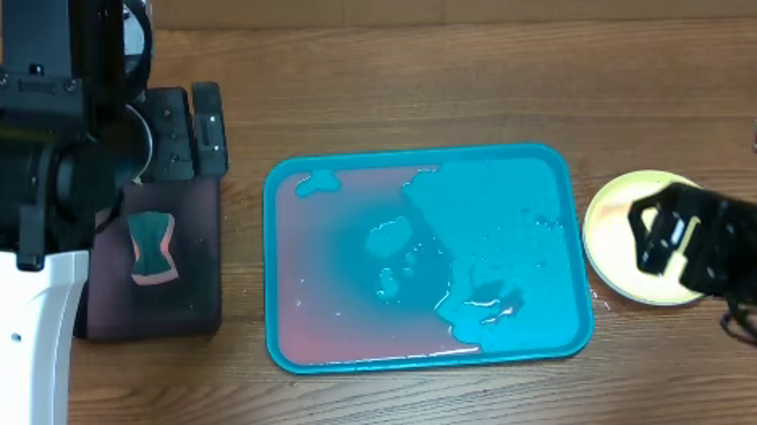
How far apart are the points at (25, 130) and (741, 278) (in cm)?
44.4
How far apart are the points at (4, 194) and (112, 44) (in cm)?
12.0
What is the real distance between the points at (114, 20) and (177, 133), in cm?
11.6
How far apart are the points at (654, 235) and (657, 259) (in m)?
0.019
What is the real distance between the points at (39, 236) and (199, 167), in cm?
21.4
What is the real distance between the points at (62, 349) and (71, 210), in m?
0.078
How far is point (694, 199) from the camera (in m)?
0.510
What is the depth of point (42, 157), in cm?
34.8
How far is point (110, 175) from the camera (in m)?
0.404
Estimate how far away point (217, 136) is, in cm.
54.7
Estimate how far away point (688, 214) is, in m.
0.513
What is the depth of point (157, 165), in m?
0.531
